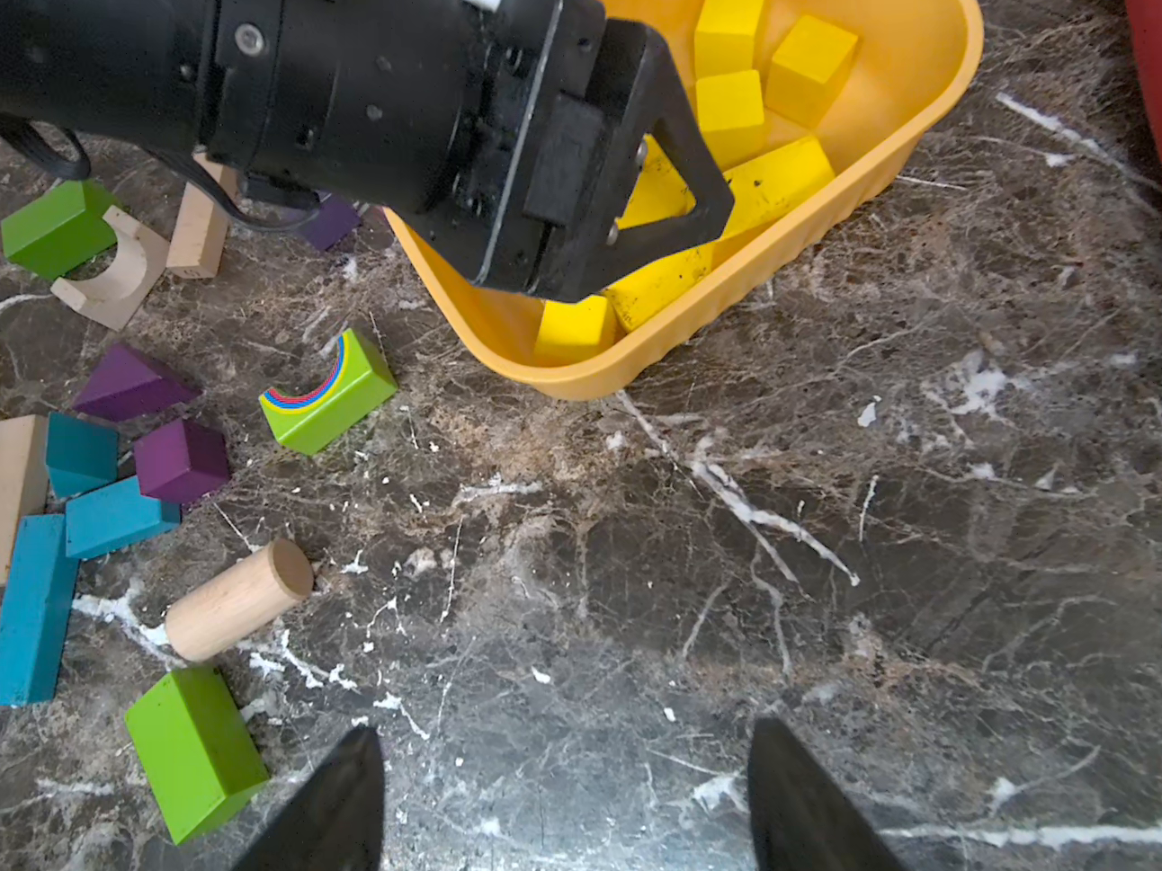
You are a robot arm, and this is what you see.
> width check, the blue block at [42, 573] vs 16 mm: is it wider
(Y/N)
Y
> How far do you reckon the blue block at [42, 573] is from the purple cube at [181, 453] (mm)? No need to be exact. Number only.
105
